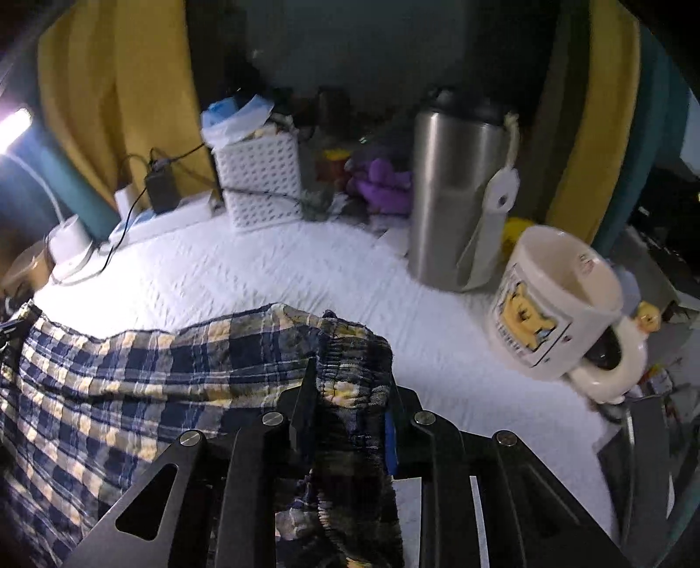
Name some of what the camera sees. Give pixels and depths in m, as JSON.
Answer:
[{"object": "gathered elastic waistband", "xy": [346, 350], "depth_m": 0.113}, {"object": "cream mug", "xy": [556, 305], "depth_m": 0.125}, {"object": "pants", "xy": [131, 372], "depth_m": 0.128}, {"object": "white perforated basket", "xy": [258, 183], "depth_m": 0.275}, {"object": "steel tumbler", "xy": [455, 192], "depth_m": 0.164}]

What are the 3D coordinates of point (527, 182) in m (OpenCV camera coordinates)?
(0.348, -0.229, 0.404)

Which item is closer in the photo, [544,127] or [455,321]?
[455,321]

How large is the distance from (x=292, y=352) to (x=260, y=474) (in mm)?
68

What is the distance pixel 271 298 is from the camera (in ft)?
0.755

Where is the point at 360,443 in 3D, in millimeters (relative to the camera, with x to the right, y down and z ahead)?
(4, 53, 90)

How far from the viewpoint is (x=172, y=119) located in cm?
25.0

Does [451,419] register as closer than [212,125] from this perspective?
Yes

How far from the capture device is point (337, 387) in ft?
0.339

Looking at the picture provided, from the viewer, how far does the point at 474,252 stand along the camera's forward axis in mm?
176

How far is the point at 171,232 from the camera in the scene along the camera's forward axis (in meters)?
0.331

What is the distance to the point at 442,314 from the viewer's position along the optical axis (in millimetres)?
214

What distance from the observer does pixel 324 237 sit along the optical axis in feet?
0.974

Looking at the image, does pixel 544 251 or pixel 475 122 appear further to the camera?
pixel 544 251

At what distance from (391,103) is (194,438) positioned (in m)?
0.470

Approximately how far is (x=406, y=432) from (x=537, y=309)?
0.124m

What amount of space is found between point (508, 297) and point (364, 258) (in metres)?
0.146

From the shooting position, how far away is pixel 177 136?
273 millimetres
